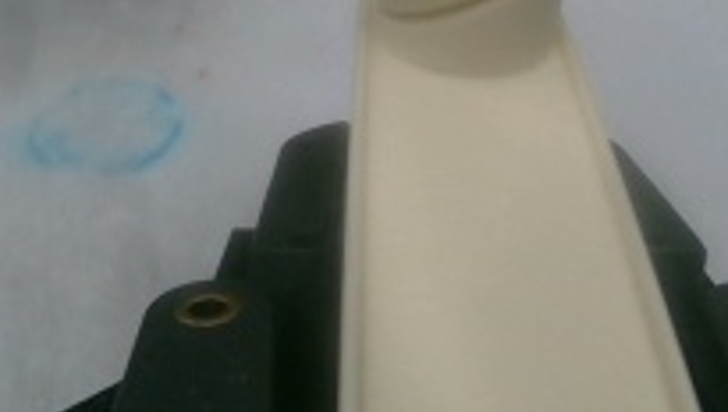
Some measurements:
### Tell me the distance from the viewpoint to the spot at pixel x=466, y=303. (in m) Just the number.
0.077

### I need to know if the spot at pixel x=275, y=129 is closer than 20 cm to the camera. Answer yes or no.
no

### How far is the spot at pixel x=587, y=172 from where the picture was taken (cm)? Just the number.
8.6

